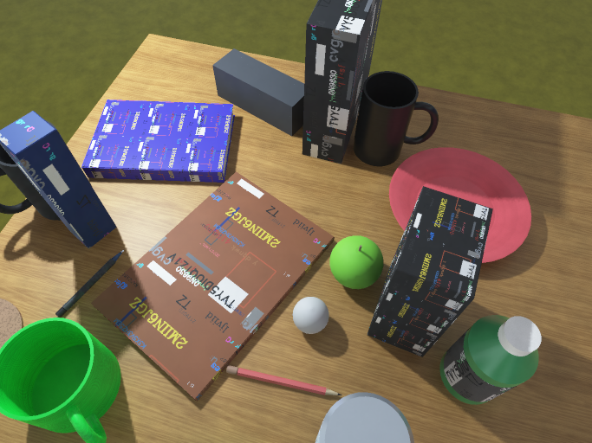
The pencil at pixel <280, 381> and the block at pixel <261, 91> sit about 385 mm from each other.
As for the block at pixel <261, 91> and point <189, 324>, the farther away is the block at pixel <261, 91>.
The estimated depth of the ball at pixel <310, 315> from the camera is 477 mm.
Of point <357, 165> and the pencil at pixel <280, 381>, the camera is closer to the pencil at pixel <280, 381>.
